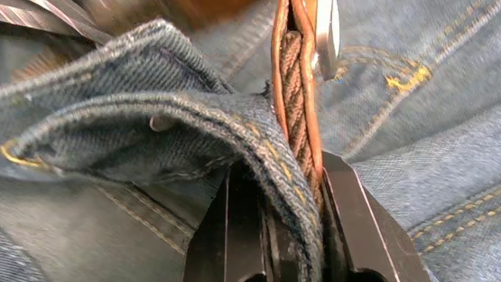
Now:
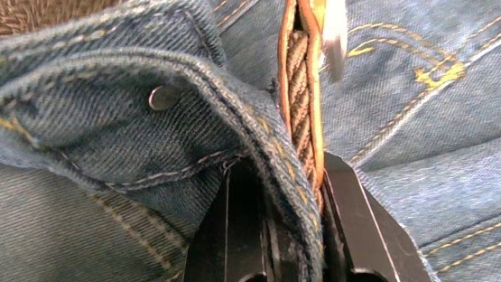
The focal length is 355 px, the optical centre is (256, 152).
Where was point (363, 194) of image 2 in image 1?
on the gripper
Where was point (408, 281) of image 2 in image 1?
on the gripper
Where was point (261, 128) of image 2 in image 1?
moved
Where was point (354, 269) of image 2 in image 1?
on the gripper
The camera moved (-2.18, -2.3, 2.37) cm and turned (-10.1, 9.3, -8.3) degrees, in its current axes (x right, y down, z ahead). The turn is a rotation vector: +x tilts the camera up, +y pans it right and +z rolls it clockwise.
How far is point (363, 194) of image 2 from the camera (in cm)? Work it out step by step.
In image 1: it moves with the camera, so can't triangulate
Depth by eye ≈ 6.6 cm
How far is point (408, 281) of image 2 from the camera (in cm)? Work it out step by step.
In image 1: it moves with the camera, so can't triangulate
Depth by eye ≈ 5.6 cm
